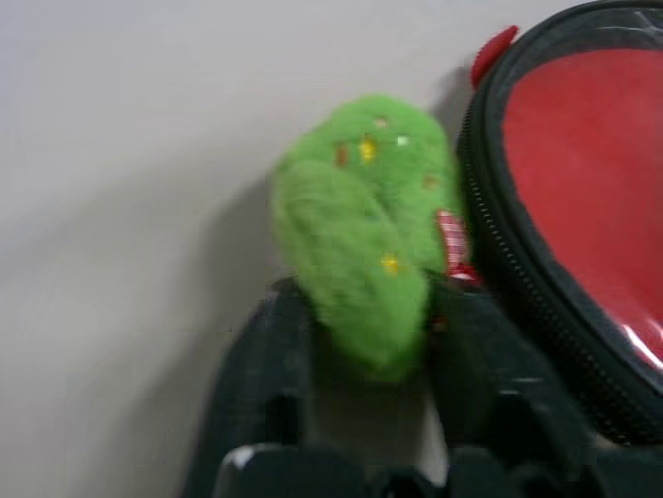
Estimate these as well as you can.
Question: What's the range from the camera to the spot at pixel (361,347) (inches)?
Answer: 3.2 in.

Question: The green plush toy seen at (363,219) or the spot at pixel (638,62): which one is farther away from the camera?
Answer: The spot at pixel (638,62).

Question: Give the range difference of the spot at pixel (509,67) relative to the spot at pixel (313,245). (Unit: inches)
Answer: 1.9 in.

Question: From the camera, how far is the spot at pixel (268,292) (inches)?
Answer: 3.9 in.

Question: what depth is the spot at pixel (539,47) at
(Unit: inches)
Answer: 5.4 in.

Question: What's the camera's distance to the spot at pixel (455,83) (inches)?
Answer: 6.2 in.

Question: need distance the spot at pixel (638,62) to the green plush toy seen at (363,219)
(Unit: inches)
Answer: 5.7 in.

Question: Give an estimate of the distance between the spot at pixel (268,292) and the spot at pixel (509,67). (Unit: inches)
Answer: 4.2 in.

